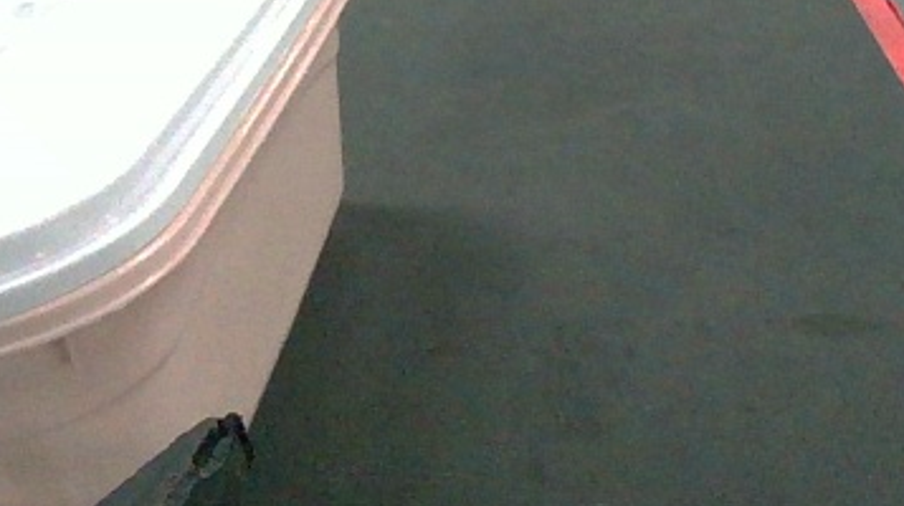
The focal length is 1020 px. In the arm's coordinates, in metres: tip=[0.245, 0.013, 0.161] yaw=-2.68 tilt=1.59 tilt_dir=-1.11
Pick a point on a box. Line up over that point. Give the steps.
Box: at (13, 347)
Going straight down, the gripper lands: below the image
Offset right in the image ~ -0.138 m
Offset up in the image ~ 0.112 m
Image right, in the arm's axes = (cos(yaw), sin(yaw)) = (cos(-2.68), sin(-2.68)) = (-0.895, -0.445)
Image up, in the arm's axes = (-sin(yaw), cos(yaw)) = (0.445, -0.895)
Move = offset right * image right + offset up * image up = -0.138 * (-0.895, -0.445) + 0.112 * (0.445, -0.895) = (0.173, -0.039) m
Goal = tip + move = (0.245, 0.013) + (0.173, -0.039) = (0.418, -0.026) m
Length of the move = sqrt(0.173**2 + (-0.039)**2) = 0.177 m
Already lined up (within 0.02 m)? 0.177 >= 0.02, so no
